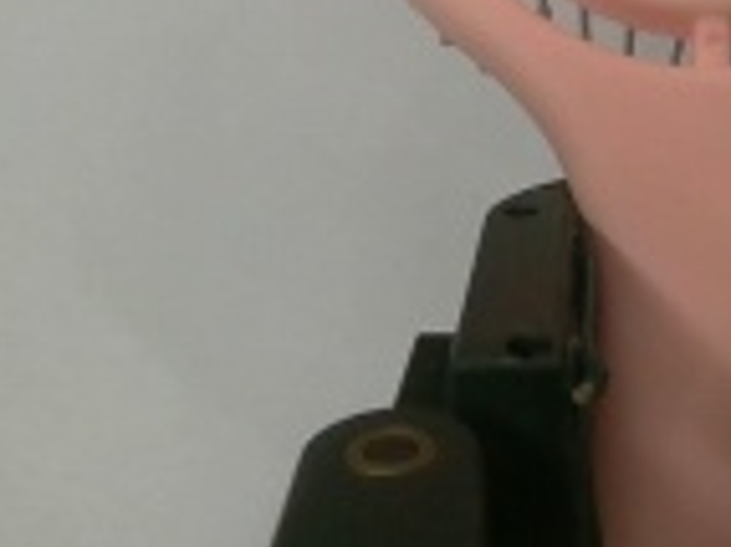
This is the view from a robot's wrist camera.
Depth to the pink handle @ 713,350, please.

Around 7.3 centimeters

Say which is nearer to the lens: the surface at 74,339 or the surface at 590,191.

The surface at 590,191

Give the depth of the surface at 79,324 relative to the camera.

Around 21.9 centimeters

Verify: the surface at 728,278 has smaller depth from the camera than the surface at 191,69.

Yes

